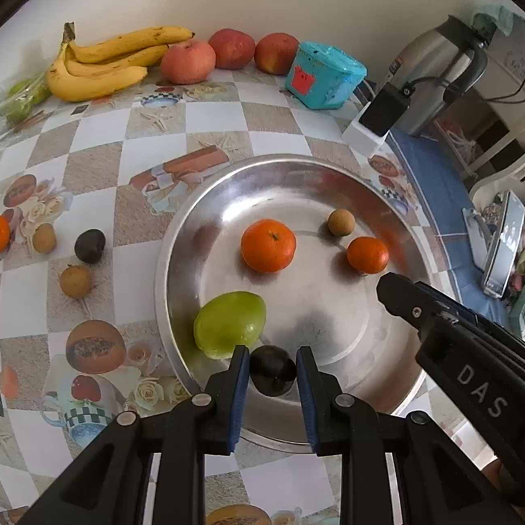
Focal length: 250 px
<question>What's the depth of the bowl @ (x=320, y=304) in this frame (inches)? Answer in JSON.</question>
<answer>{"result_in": 7.9}</answer>
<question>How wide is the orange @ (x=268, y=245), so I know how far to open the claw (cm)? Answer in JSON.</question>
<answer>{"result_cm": 3.8}</answer>
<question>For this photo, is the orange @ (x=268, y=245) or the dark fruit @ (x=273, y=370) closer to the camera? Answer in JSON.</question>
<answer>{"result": "dark fruit"}</answer>
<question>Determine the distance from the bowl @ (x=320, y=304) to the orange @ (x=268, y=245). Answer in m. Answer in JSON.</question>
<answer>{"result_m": 0.069}</answer>
